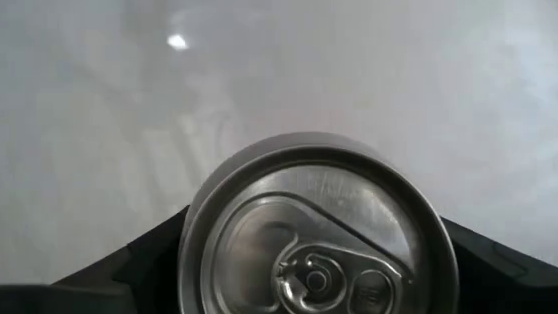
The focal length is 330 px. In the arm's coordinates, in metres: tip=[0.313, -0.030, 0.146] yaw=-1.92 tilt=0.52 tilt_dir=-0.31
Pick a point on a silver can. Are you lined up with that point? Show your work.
Silver can: pixel (317, 261)
Spot straight below the gripper: (302, 215)
Gap right in the picture ≈ 0.001 m
Gap up in the picture ≈ -0.010 m
Picture right, in the arm's axes = (cos(yaw), sin(yaw)) = (cos(-1.92), sin(-1.92)) = (-0.342, -0.940)
Picture up, in the arm's axes = (-sin(yaw), cos(yaw)) = (0.940, -0.342)
Move = gap right · picture right + gap up · picture up = 0.001 · (-0.342, -0.940) + (-0.010) · (0.940, -0.342) = (-0.010, 0.002) m
New position = tip + move = (0.313, -0.030) + (-0.010, 0.002) = (0.303, -0.028) m
Distance to move = √((-0.010)² + 0.002²) = 0.010 m
Lined up (within 0.02 m)? 0.010 < 0.02, so yes
